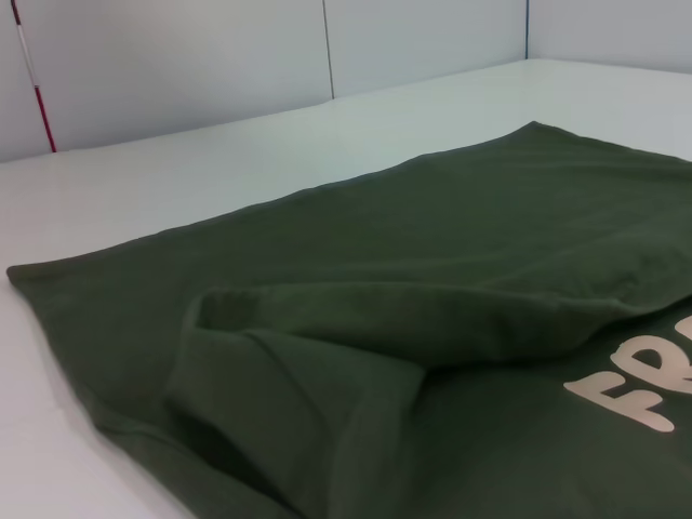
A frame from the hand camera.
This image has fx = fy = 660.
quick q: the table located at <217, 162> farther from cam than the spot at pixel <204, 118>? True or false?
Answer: False.
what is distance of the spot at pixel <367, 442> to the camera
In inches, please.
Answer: The camera is 10.4 inches from the spot at pixel <367, 442>.
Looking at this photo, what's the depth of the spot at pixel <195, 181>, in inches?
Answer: It's 26.2 inches away.
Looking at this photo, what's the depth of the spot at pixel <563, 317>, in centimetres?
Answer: 31.2 centimetres, roughly.
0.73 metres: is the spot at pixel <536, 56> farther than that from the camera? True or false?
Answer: True.
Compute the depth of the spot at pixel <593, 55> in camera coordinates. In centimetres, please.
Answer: 106.1 centimetres.
